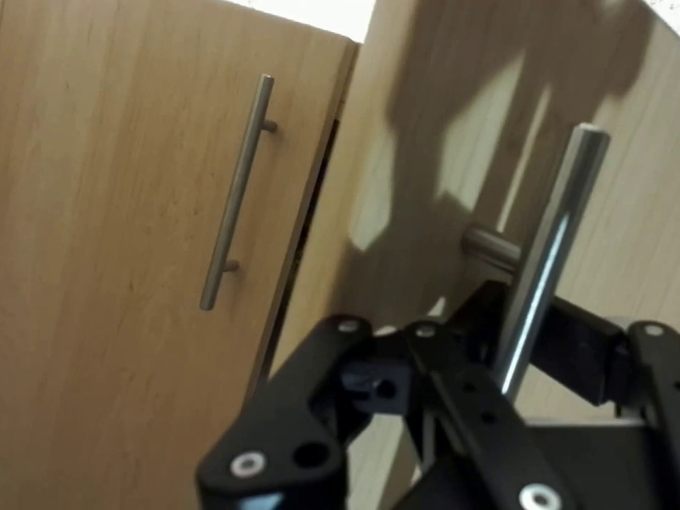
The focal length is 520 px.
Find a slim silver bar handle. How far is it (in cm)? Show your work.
Location: (258, 125)
Endpoints: (210, 309), (274, 82)
Apparent span = sqrt((274 - 210)**2 + (309 - 82)**2) = 236 px
Physical span ~ 19.9 cm
Distance from the camera = focal length * physical span / apparent span = 520 * 19.9 / 236 = 43.8 cm
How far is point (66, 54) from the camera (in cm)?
48.3
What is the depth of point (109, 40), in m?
0.472
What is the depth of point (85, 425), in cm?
53.3
